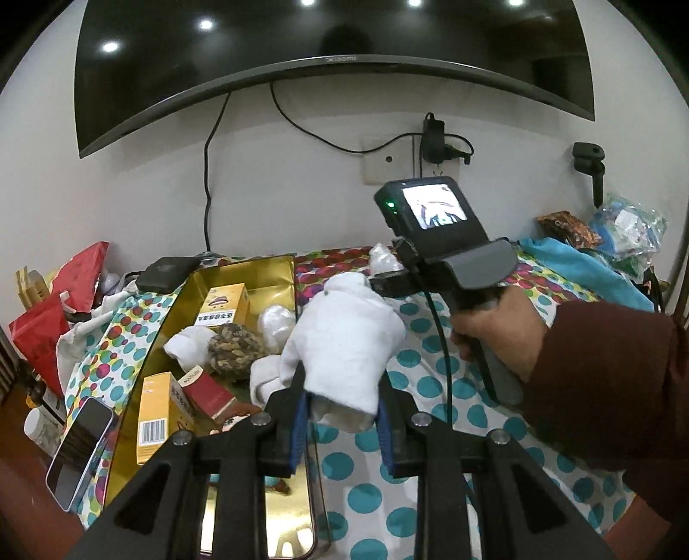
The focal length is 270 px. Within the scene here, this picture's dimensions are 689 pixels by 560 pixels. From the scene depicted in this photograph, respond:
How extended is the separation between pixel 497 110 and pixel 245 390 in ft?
1.90

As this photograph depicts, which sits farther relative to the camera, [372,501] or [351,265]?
[351,265]

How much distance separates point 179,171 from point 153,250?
19.3 cm

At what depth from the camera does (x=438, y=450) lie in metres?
0.06

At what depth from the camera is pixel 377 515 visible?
0.14m

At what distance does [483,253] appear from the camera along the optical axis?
0.589 feet

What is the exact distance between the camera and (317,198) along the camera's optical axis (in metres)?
0.43

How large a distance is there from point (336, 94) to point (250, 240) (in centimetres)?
30.5

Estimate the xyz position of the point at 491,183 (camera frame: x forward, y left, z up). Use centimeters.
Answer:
(41.0, -28.8, 21.8)

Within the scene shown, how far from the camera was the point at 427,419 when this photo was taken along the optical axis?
7.5cm

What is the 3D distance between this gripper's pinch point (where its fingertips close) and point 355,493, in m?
0.11

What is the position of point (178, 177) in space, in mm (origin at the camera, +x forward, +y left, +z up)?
(392, 303, 225)

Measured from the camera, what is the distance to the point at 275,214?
1.466ft

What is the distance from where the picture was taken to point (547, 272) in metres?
0.37

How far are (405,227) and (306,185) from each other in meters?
0.28

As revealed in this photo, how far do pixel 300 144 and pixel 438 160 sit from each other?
0.22 meters

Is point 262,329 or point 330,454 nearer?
point 330,454

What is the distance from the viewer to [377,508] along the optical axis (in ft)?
0.47

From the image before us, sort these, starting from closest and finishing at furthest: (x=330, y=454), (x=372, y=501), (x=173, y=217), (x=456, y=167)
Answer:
(x=372, y=501) < (x=330, y=454) < (x=456, y=167) < (x=173, y=217)

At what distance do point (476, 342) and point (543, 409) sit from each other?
0.08 m

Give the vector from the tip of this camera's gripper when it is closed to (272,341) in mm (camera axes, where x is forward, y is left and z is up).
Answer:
(118, 66, -8)

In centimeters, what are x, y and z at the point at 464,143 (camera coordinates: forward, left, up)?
(36.8, -21.8, 27.0)

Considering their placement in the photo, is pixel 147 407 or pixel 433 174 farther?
pixel 433 174

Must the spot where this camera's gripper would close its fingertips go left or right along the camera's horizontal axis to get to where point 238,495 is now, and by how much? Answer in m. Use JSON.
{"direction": "left", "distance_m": 0.023}

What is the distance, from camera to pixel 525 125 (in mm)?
334

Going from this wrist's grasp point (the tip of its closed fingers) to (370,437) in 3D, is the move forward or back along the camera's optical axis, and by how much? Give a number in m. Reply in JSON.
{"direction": "forward", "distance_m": 0.063}

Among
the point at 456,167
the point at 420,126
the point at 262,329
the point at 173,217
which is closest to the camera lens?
the point at 262,329
